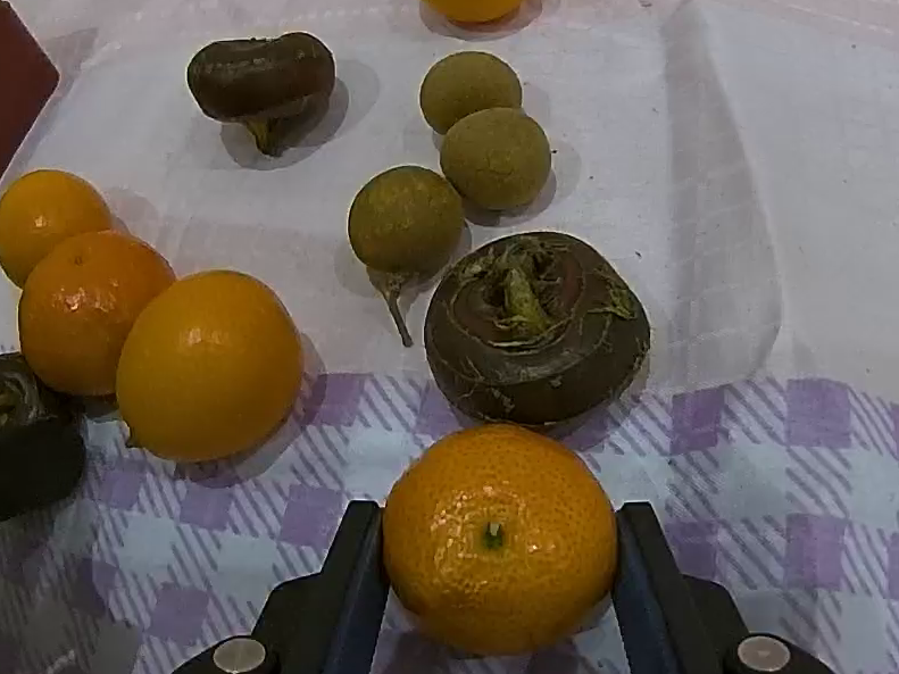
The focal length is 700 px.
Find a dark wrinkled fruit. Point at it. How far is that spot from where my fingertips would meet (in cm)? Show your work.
Where the fingertips would meet: at (503, 536), depth ~ 12.9 cm
Dark wrinkled fruit: at (535, 333), depth ~ 12.4 cm
Forward = object depth - fingertip depth = 12.4 - 12.9 = -0.5 cm
Right of the fingertips ~ 0.6 cm
Down from the fingertips ~ -3.8 cm
Distance = sqrt(forward**2 + right**2 + down**2) = sqrt((-0.5)**2 + 0.6**2 + (-3.8)**2) = 3.9 cm
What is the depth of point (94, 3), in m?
0.258
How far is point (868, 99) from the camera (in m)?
0.166
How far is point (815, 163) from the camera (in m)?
0.159
